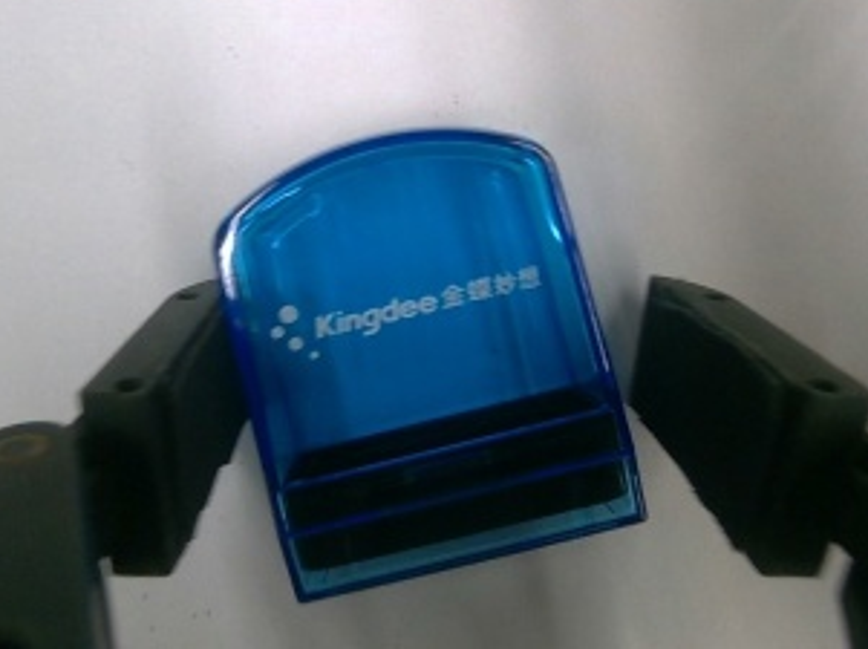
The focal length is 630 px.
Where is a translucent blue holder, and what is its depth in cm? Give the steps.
Pixel: (436, 402)
Edges: (372, 139), (471, 560)
Size in pixels = sqrt((471 - 372)^2 + (560 - 139)^2) = 432 px
True size ≈ 6.4 cm
Distance = focal length * true size / size in pixels = 630 * 6.4 / 432 = 9.3 cm
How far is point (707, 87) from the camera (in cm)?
10.3
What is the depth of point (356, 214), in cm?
9.3
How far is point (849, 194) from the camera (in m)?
0.10
